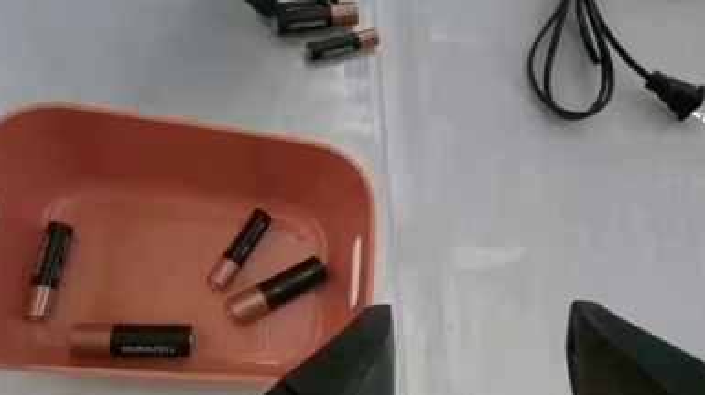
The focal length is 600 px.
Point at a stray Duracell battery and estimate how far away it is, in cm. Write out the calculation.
Pixel: (59, 233)
Edge pixels: (33, 320), (61, 223)
Size in pixels = sqrt((61 - 33)**2 + (320 - 223)**2) = 101 px
Actual size ~ 4.3 cm
Depth = focal length * actual size / size in pixels = 600 * 4.3 / 101 = 25.5 cm
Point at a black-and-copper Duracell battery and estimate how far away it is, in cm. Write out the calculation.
Pixel: (235, 256)
Edge pixels: (212, 287), (265, 213)
Size in pixels = sqrt((265 - 212)**2 + (287 - 213)**2) = 91 px
Actual size ~ 4.2 cm
Depth = focal length * actual size / size in pixels = 600 * 4.2 / 91 = 27.7 cm
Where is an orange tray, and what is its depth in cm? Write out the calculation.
Pixel: (158, 183)
Edge pixels: (143, 376), (162, 119)
Size in pixels = sqrt((162 - 143)**2 + (376 - 119)**2) = 258 px
Actual size ~ 11.0 cm
Depth = focal length * actual size / size in pixels = 600 * 11.0 / 258 = 25.6 cm
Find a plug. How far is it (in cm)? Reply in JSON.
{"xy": [678, 94], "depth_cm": 39.1}
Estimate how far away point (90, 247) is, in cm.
26.9
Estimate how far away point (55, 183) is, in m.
0.261
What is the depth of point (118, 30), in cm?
30.9
